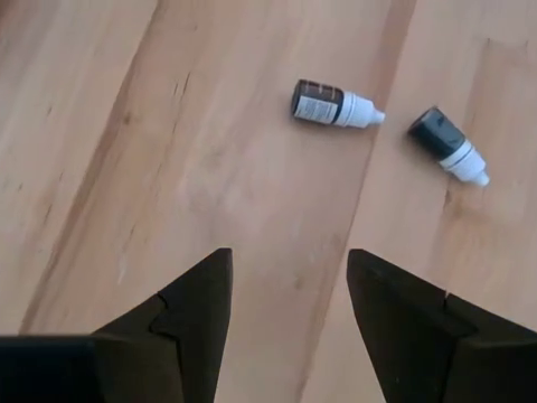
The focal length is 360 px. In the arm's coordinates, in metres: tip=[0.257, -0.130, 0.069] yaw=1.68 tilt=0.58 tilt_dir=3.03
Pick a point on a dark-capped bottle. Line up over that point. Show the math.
Dark-capped bottle: pixel (449, 143)
Spot straight below the gripper: (257, 274)
Gap right in the picture ≈ 0.098 m
Gap up in the picture ≈ 0.067 m
Picture right, in the arm's axes = (cos(yaw), sin(yaw)) = (cos(1.68), sin(1.68)) = (-0.109, 0.994)
Picture up, in the arm's axes = (-sin(yaw), cos(yaw)) = (-0.994, -0.109)
Move = gap right * picture right + gap up * picture up = 0.098 * (-0.109, 0.994) + 0.067 * (-0.994, -0.109) = (-0.077, 0.090) m
Goal = tip + move = (0.257, -0.130) + (-0.077, 0.090) = (0.180, -0.040) m
Length of the move = sqrt((-0.077)^2 + 0.090^2) = 0.118 m
Lined up before moving (within 0.02 m)? 0.118 >= 0.02, so no
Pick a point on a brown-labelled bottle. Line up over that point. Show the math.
Brown-labelled bottle: pixel (335, 103)
Spot straight below the gripper: (257, 274)
Gap right in the picture ≈ 0.037 m
Gap up in the picture ≈ 0.086 m
Picture right, in the arm's axes = (cos(yaw), sin(yaw)) = (cos(1.68), sin(1.68)) = (-0.109, 0.994)
Picture up, in the arm's axes = (-sin(yaw), cos(yaw)) = (-0.994, -0.109)
Move = gap right * picture right + gap up * picture up = 0.037 * (-0.109, 0.994) + 0.086 * (-0.994, -0.109) = (-0.090, 0.027) m
Goal = tip + move = (0.257, -0.130) + (-0.090, 0.027) = (0.167, -0.103) m
Length of the move = sqrt((-0.090)^2 + 0.027^2) = 0.094 m
Lined up before moving (within 0.02 m)? 0.094 >= 0.02, so no
